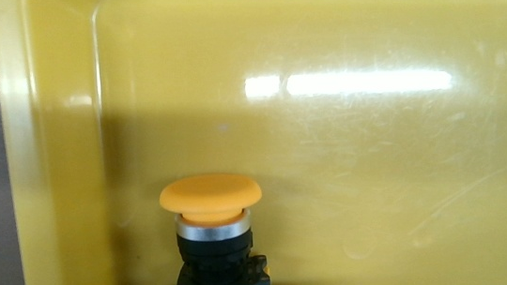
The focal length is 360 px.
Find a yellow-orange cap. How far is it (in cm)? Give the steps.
Location: (209, 200)
Opposite edges: (161, 203), (260, 196)
Size in the image = √((260 - 161)² + (203 - 196)²) = 99 px
True size ≈ 3.7 cm
Distance = focal length × true size / size in the image = 360 × 3.7 / 99 = 13.5 cm
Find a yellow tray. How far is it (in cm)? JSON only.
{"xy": [370, 87], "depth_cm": 15.2}
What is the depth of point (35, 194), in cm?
13.1
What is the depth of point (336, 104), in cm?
15.3
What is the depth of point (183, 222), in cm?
13.6
